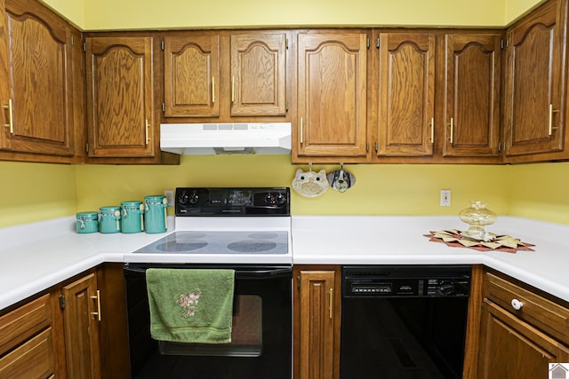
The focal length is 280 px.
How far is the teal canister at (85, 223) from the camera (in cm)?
172.9
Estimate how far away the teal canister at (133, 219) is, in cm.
172.2
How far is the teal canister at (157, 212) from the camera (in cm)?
173.2
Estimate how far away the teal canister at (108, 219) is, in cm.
172.0
